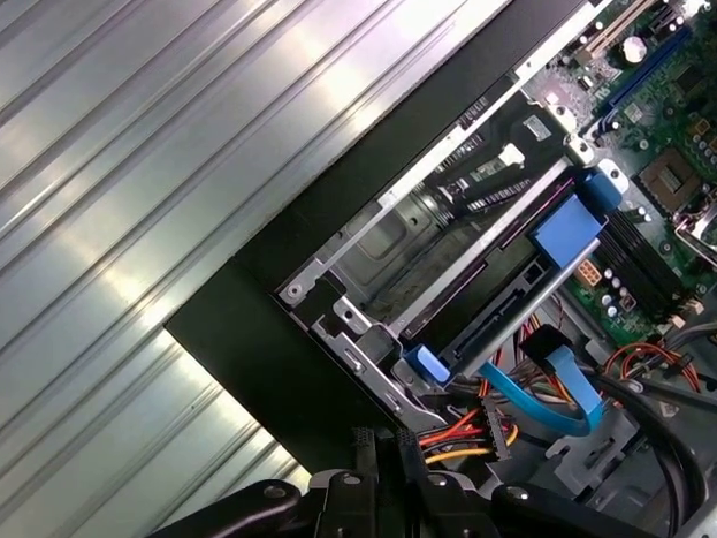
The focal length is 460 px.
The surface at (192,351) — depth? 15.7 centimetres.
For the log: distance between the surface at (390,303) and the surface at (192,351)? 13.3 centimetres.
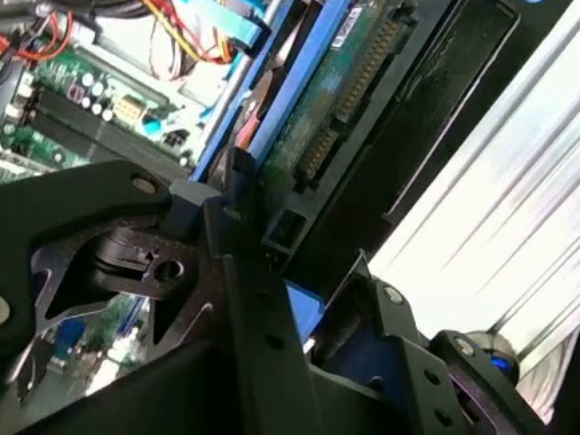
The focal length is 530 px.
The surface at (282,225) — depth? 13.5 centimetres.
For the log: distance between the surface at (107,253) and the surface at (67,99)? 32.2 centimetres.
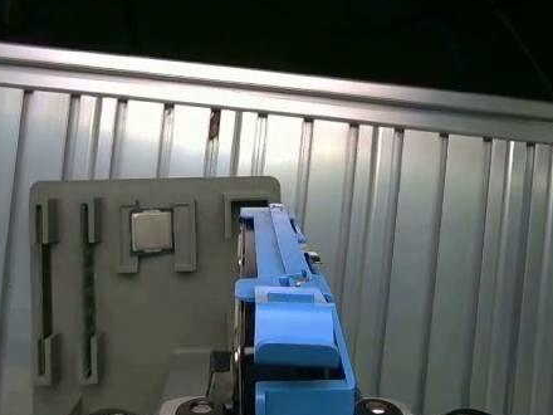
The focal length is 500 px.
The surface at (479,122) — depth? 44.0 centimetres.
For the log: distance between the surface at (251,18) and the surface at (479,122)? 94.2 centimetres.
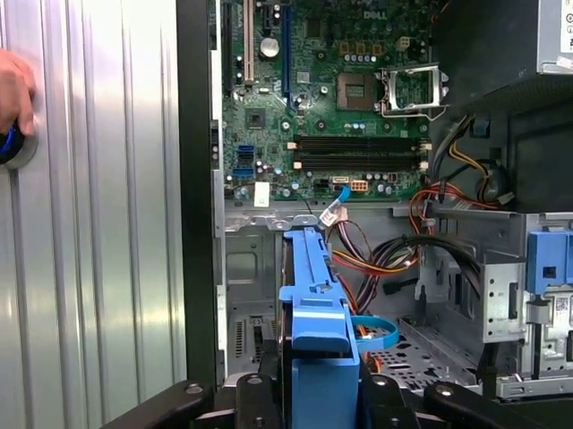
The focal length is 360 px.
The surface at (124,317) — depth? 39.3 centimetres.
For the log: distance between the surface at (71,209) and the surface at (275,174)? 22.3 centimetres.
